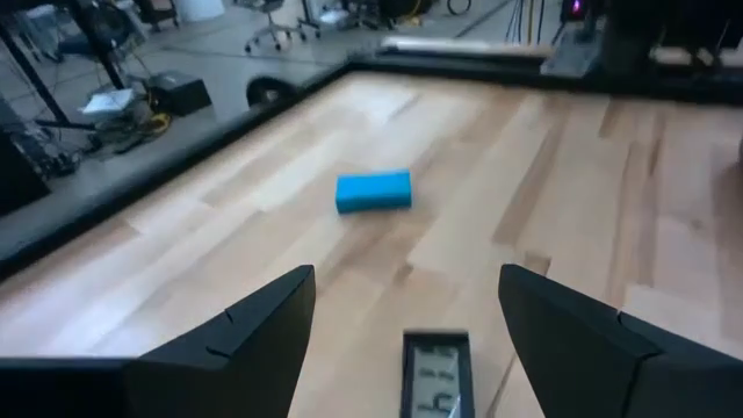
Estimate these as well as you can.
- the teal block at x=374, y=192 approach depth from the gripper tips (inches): 7.7
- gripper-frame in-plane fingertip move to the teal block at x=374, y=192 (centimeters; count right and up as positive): (-1.1, -3.4)
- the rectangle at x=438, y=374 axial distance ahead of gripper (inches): 2.1
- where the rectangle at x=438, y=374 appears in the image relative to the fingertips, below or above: below
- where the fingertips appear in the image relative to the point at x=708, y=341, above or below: above
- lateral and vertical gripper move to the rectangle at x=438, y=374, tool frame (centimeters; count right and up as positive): (2.2, -8.6)
